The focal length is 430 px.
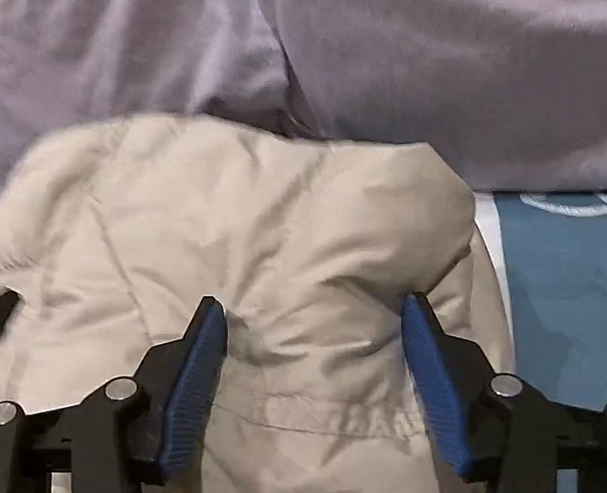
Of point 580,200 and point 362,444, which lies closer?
point 362,444

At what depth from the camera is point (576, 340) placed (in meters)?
0.183

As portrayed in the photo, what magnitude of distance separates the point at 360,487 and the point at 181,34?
31.6 cm

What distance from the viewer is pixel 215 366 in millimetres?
107

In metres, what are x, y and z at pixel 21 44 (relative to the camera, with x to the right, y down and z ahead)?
(-0.270, -0.181, 0.299)

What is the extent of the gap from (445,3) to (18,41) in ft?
1.210

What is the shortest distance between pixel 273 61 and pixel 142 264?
201mm

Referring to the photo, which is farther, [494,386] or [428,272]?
[428,272]

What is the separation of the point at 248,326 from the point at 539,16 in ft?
0.696

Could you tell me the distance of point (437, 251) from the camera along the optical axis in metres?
0.125

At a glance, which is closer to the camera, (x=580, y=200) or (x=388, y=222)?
(x=388, y=222)

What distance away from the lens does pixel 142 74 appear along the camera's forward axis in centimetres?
30.0

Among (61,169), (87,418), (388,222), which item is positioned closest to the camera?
(87,418)

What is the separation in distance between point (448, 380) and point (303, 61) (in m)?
0.246

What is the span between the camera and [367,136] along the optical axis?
0.285 metres

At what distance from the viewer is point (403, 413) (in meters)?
0.104

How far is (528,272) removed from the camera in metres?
0.221

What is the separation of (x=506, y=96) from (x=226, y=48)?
0.195 metres

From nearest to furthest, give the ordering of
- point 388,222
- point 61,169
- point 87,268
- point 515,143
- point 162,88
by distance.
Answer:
point 388,222 → point 87,268 → point 61,169 → point 515,143 → point 162,88

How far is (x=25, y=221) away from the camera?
0.182 metres

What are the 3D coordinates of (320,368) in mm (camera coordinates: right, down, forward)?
(4, 31, 105)

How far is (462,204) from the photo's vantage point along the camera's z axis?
13.2cm

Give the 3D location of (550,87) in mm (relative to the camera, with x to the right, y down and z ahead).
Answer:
(143, -88, 201)
